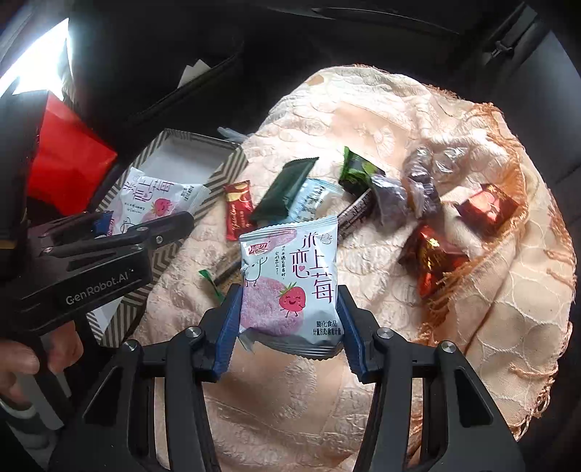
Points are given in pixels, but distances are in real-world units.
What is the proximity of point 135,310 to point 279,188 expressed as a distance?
235mm

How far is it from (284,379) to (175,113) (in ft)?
1.673

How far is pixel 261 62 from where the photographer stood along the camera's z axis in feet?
1.917

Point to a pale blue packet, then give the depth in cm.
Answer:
(314, 200), 21.6 cm

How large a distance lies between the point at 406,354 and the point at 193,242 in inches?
9.60

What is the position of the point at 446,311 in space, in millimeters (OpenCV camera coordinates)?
(136, 64, 149)

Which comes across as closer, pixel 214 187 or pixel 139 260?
pixel 139 260

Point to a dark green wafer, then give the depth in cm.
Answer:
(285, 189), 22.5 cm

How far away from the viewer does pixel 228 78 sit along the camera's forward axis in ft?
1.517

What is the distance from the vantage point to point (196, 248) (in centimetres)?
24.2

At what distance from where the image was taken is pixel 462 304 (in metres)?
0.117

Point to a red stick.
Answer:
(238, 209)

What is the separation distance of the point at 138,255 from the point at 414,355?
12.5 centimetres

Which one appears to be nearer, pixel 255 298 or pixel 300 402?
pixel 255 298

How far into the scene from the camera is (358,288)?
179 mm

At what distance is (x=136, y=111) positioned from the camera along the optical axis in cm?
31.3

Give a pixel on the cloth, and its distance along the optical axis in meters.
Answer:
(363, 120), 0.331 meters

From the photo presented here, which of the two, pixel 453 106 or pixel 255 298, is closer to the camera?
pixel 255 298

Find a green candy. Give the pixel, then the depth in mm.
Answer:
(358,173), 224 mm

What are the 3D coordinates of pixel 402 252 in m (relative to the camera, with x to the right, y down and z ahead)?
(0.108, 0.014, 0.188)

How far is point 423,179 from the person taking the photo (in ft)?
0.610

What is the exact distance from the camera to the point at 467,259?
132 millimetres
